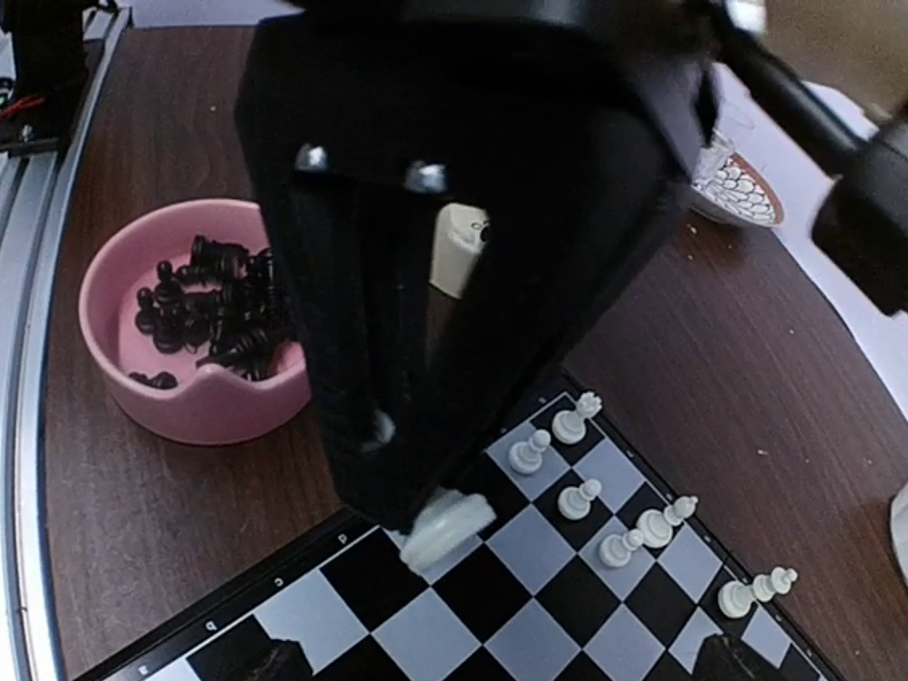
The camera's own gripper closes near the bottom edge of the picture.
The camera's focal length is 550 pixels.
### Work out how far left or right the pink bowl at (216, 409) is from the claw. (Unit: centimeters) Roughly is fine. Say it as you would aloud.
left: eleven centimetres

### Say whether the board at (535, 659) is left of the gripper. Yes or no?
no

### what's the forward distance to the board at (535, 659) from the fingertips along the gripper's axis
(Unit: centimeters) Roughly is fine. Say it as you would aloud.
eight centimetres

